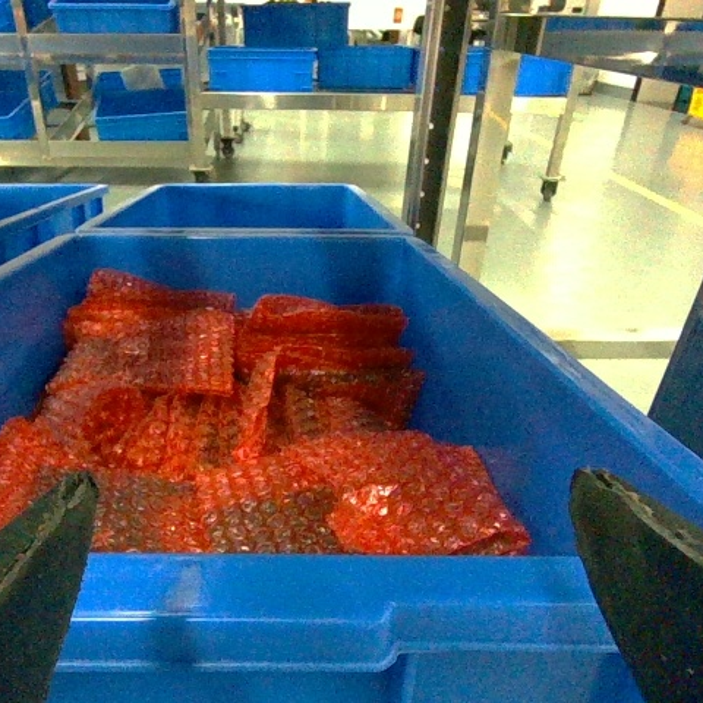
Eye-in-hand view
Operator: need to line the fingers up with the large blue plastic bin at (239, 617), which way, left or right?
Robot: Left, no doubt.
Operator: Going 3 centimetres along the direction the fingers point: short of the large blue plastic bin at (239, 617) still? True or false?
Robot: false
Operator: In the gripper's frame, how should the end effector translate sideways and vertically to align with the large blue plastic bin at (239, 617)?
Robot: The gripper should go 1.8 centimetres left and 5.4 centimetres down.
